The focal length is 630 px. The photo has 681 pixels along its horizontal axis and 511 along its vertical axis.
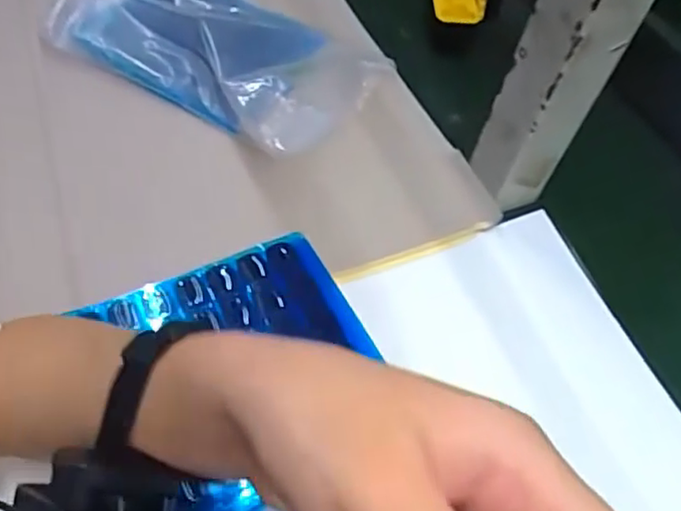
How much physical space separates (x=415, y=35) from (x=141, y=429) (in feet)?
1.70

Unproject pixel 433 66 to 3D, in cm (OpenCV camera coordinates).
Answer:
(9.0, -18.6, 62.3)

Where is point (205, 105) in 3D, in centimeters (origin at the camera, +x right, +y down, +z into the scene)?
(-11.1, -12.4, 50.6)

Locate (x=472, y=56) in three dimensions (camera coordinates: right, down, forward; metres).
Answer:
(0.121, -0.186, 0.593)

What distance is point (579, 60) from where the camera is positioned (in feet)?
1.17

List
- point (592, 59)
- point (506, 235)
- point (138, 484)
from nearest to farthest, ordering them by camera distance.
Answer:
point (138, 484), point (592, 59), point (506, 235)

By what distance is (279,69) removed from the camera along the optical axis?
49.0 cm

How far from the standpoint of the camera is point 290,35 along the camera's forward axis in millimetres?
537

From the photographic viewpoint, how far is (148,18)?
21.82 inches

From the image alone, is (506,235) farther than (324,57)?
No

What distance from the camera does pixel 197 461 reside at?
7.78 inches

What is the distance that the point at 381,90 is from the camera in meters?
0.54

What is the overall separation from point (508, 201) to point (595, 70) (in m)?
0.12

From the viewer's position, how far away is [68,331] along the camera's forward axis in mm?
290

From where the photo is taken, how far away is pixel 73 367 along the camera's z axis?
275 mm

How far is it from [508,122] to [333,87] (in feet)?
0.53

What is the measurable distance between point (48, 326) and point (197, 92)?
0.27 metres

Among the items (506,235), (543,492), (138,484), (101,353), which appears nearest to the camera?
(543,492)

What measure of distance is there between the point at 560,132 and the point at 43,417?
342 millimetres

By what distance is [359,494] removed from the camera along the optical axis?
132mm

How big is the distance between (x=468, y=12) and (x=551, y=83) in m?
0.25

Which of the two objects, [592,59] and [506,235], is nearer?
[592,59]

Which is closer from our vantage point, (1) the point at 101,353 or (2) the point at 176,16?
(1) the point at 101,353
